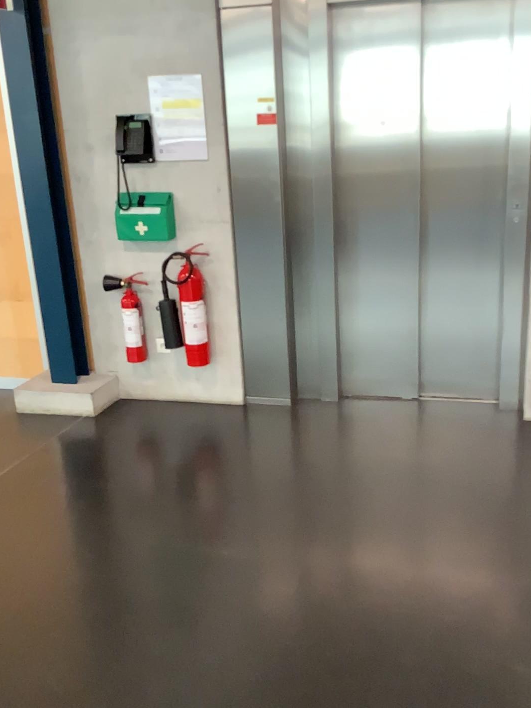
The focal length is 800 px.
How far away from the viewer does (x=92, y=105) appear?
14.2 ft

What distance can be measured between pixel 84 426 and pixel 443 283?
83.3 inches

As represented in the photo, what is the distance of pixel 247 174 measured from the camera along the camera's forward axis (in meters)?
4.20

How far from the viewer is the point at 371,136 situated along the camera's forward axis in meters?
4.17

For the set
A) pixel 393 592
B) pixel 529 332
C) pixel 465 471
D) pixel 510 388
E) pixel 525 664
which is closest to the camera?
pixel 525 664

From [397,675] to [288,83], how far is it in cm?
292

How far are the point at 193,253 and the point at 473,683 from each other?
2798 mm

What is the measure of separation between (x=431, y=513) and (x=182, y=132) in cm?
235

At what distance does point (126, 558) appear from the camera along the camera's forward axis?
3047 millimetres

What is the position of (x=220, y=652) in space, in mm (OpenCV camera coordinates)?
(-139, 925, 2476)

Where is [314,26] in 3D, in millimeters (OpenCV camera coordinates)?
(248, -1639, 3992)

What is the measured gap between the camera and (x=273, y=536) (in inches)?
124

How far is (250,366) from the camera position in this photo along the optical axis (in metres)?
4.55

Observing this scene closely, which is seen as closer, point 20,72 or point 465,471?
point 465,471

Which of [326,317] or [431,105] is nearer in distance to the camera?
[431,105]

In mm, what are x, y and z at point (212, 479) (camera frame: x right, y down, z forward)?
(-240, 576, 3674)

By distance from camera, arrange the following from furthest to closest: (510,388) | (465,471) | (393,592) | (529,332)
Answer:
(510,388) > (529,332) > (465,471) > (393,592)

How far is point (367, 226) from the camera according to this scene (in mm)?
4313

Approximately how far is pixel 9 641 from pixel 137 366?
228 cm

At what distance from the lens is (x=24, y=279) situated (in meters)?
4.75

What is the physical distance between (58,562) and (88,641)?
0.54 m

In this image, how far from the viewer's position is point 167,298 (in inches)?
179

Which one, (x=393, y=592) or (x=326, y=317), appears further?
(x=326, y=317)
